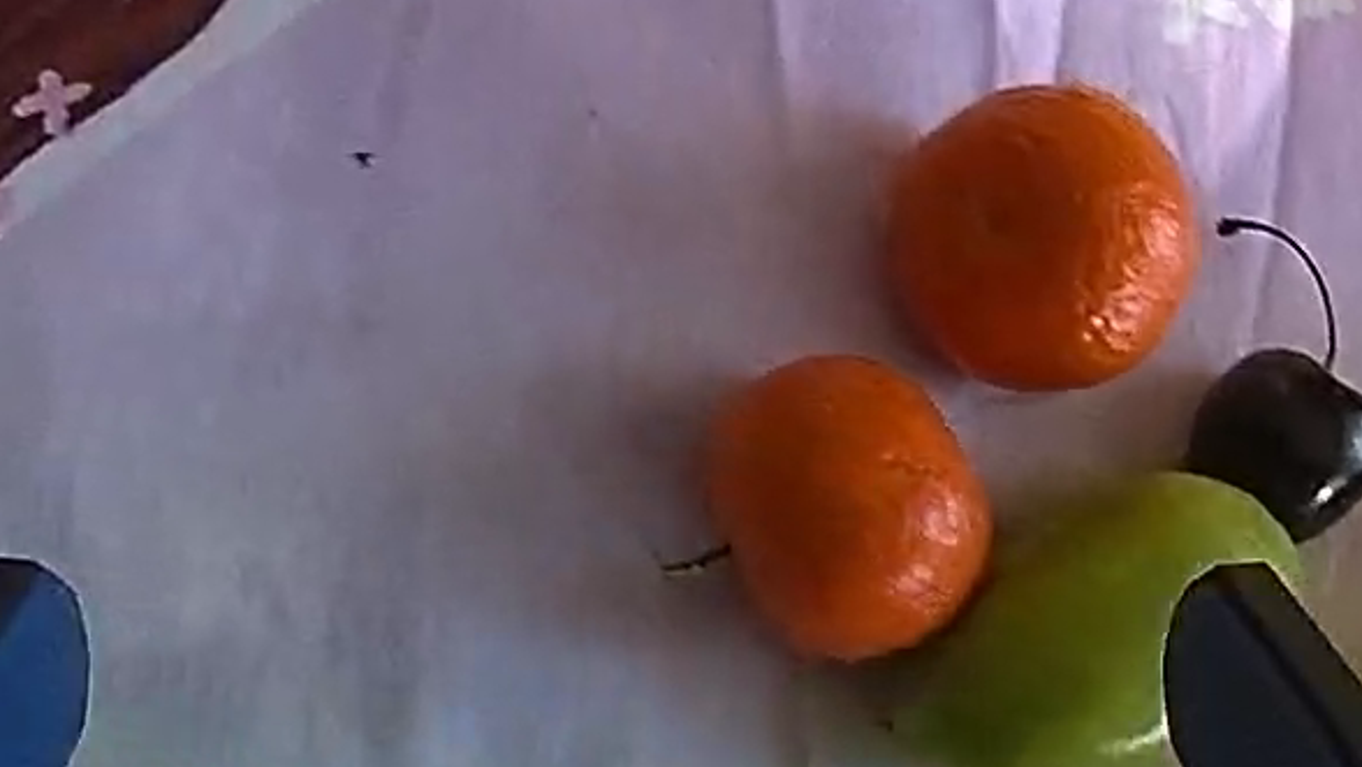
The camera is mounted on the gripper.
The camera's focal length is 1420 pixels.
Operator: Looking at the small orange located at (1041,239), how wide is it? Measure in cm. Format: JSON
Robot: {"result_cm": 4.0}
